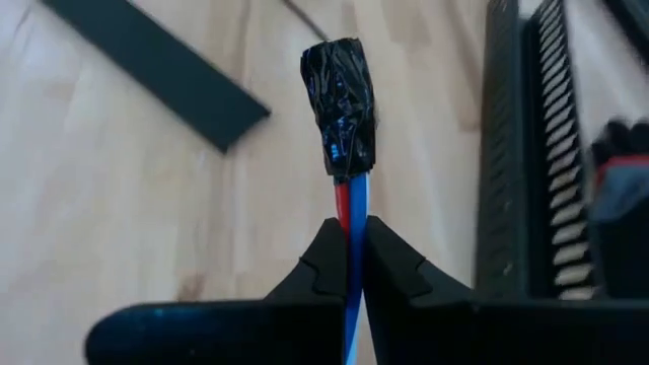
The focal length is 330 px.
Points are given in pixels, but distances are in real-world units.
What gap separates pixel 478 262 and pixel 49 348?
0.26 m

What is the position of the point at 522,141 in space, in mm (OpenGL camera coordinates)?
(155, 31, -254)

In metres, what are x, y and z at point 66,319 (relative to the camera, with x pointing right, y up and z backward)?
(-0.141, -0.076, -0.180)

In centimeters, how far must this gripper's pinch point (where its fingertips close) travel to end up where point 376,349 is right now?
3.7

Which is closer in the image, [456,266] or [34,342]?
[34,342]

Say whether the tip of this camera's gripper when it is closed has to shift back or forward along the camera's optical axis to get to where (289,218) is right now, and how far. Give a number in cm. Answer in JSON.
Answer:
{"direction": "forward", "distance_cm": 11.4}

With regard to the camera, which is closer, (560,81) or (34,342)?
(34,342)

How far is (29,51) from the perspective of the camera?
25.8cm

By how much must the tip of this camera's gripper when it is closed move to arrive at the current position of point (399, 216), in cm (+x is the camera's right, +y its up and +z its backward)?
(4.3, -0.6, -12.5)

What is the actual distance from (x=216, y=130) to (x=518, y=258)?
0.22 m

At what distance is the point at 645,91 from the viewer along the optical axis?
12.87 inches

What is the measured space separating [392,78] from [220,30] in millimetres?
159

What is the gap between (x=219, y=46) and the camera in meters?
0.28

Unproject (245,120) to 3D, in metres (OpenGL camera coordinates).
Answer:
(-0.059, 0.047, -0.253)

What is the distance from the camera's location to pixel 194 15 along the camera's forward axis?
0.30 meters

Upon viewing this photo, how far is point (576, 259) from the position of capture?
20.7cm

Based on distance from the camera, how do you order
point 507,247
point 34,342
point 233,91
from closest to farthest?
1. point 34,342
2. point 507,247
3. point 233,91

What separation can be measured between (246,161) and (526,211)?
206 millimetres

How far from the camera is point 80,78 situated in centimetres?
25.2

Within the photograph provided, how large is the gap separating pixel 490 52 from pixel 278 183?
245 mm

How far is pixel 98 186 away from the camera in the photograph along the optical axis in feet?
0.71

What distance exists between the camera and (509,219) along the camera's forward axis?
0.733 ft

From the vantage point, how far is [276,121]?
258 mm

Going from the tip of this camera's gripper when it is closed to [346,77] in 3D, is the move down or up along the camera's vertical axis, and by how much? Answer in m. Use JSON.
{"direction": "up", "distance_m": 0.045}

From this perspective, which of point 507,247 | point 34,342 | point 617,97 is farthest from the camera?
point 617,97

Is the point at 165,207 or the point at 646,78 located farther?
the point at 646,78
